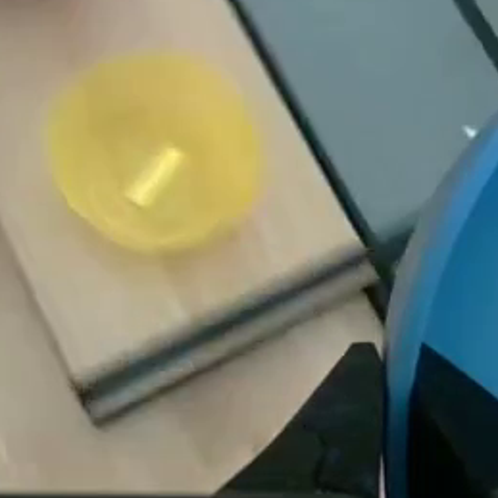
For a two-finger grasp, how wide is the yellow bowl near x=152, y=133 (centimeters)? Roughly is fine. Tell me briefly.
Side to side, the width of the yellow bowl near x=152, y=133 is about 12cm.
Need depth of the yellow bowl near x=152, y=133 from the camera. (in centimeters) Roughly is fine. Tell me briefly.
From where the picture was taken, the yellow bowl near x=152, y=133 is about 39cm away.
